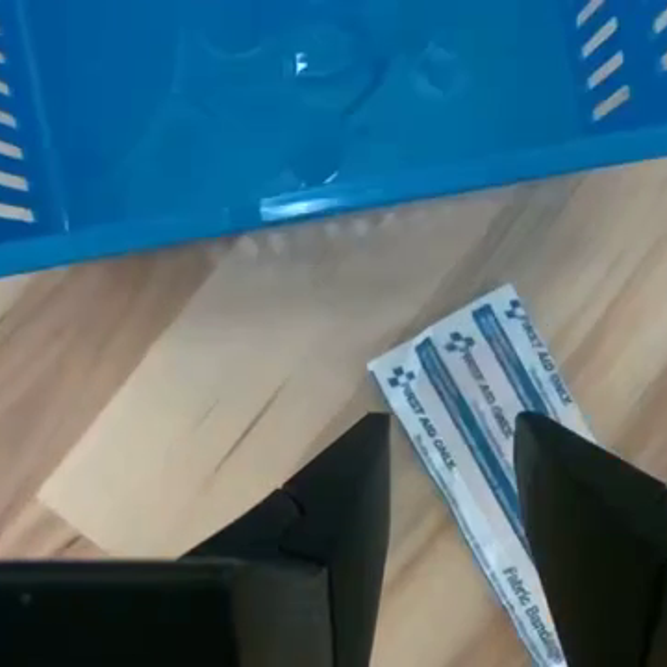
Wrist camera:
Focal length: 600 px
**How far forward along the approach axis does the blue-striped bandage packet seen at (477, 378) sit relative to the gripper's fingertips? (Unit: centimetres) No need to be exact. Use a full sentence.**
The fingertips would come level with the blue-striped bandage packet seen at (477, 378) after a forward move of 3 centimetres.

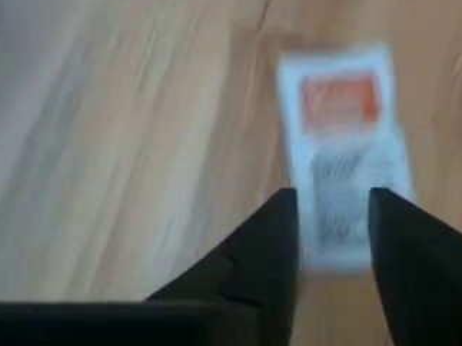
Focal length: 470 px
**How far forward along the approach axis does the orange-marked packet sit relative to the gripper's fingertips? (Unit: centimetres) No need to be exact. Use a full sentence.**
The fingertips would come level with the orange-marked packet after a forward move of 2 centimetres.

